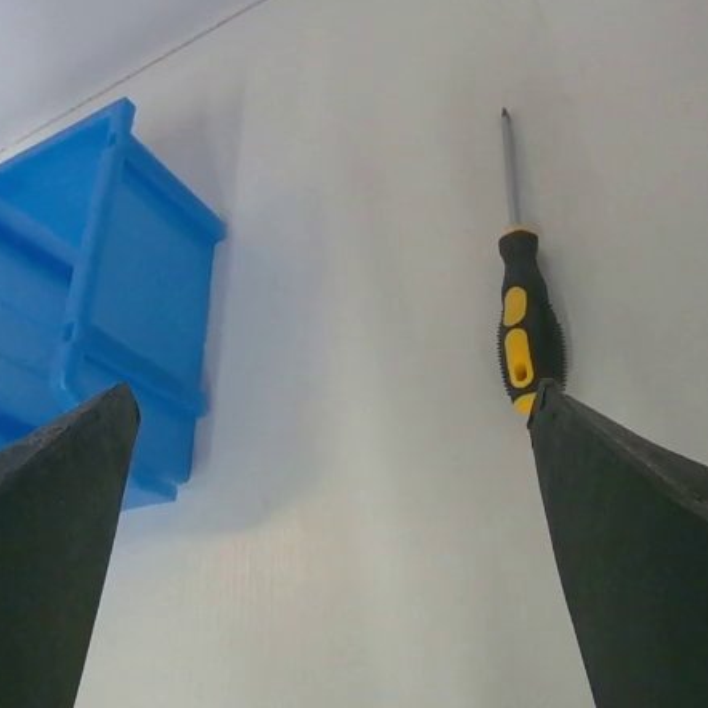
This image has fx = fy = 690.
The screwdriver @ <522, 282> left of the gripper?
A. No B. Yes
A
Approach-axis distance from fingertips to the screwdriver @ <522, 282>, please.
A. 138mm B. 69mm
A
